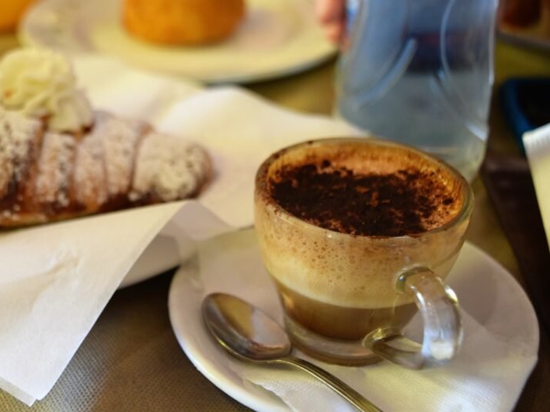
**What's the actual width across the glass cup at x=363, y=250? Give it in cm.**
approximately 7.2 cm

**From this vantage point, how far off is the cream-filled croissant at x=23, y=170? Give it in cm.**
approximately 40.3 cm

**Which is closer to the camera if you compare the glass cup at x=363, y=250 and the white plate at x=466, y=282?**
the glass cup

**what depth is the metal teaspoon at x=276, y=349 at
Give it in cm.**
approximately 32.9 cm

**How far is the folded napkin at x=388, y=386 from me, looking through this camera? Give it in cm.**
approximately 31.5 cm

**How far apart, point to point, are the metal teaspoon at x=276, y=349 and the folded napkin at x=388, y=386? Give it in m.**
approximately 0.039 m

